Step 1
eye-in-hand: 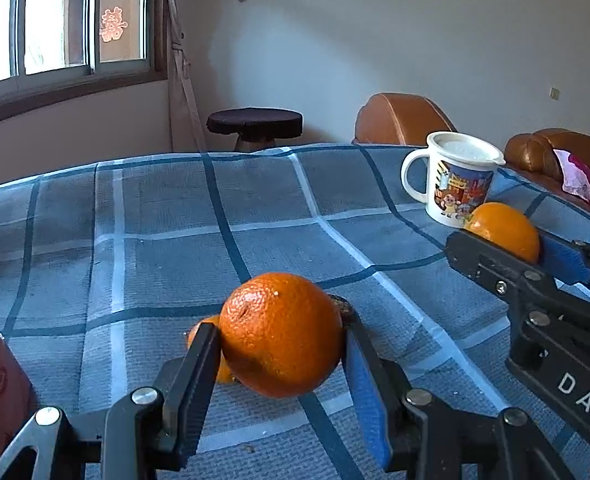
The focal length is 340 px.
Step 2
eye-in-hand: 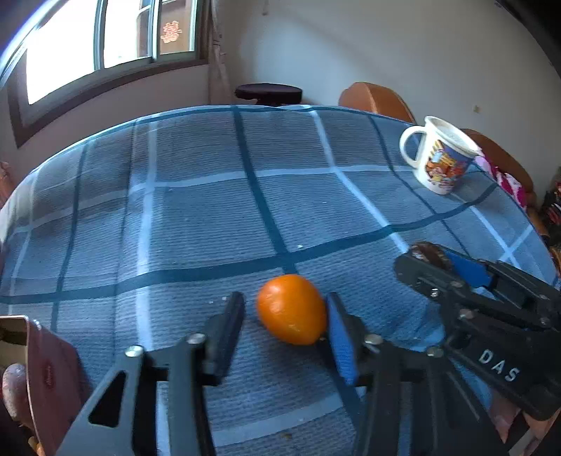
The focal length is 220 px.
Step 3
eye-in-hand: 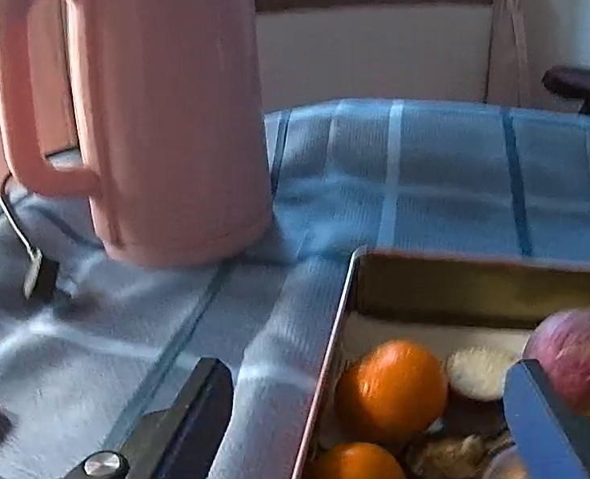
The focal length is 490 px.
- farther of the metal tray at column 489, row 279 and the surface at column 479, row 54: the surface at column 479, row 54
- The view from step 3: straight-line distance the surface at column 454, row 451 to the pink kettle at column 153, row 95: 25 centimetres
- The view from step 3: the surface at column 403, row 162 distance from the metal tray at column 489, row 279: 18 centimetres
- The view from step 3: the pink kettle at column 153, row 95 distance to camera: 28 centimetres
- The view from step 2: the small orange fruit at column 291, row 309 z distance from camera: 10 centimetres
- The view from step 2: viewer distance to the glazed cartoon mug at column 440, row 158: 22 centimetres
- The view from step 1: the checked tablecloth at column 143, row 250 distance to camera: 28 centimetres
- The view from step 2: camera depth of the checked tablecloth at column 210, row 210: 18 centimetres
